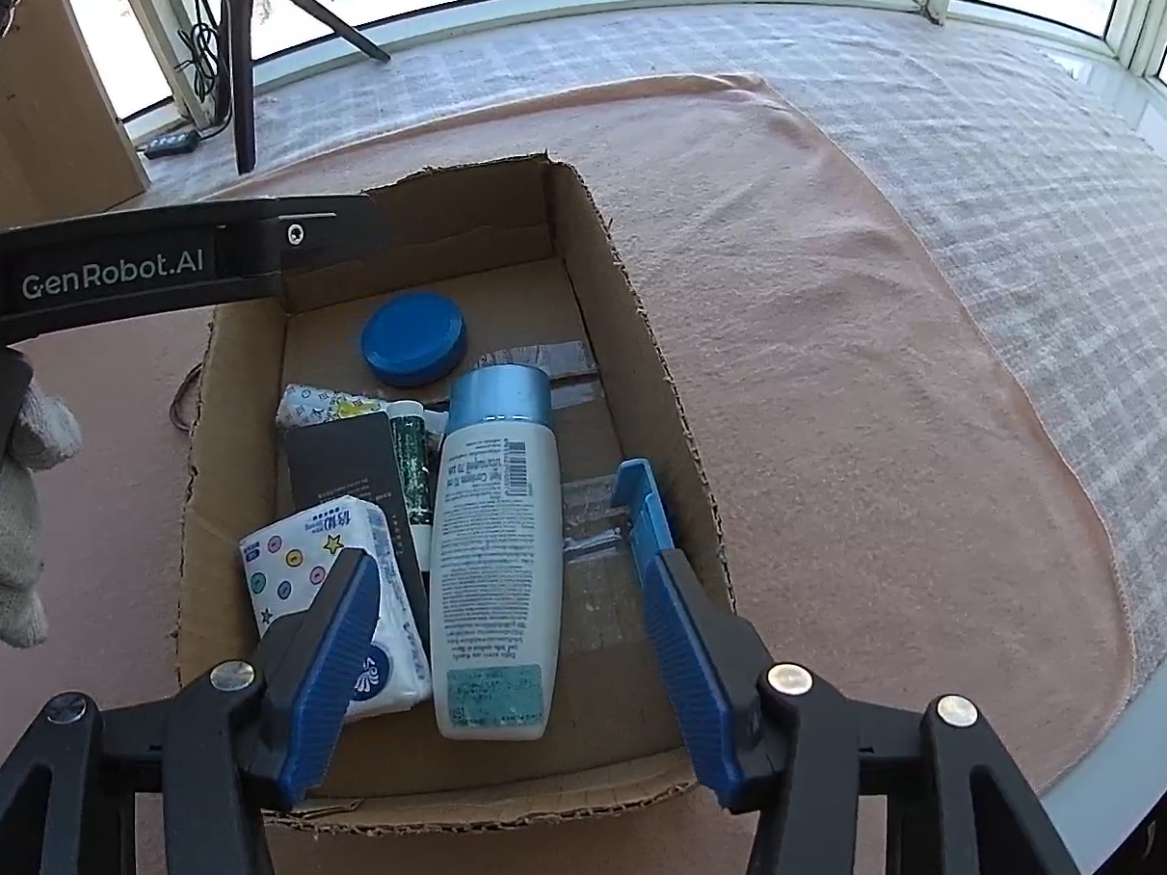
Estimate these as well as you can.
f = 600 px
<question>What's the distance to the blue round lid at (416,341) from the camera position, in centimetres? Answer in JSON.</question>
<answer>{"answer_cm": 26.7}</answer>
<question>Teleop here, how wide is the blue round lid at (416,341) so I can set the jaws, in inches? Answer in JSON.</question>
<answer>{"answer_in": 1.9}</answer>
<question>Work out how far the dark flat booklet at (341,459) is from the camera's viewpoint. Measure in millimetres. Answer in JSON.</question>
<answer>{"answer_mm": 234}</answer>
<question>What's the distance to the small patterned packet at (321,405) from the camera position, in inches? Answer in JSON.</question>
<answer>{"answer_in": 10.1}</answer>
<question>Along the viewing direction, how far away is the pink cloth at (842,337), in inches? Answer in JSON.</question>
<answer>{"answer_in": 10.5}</answer>
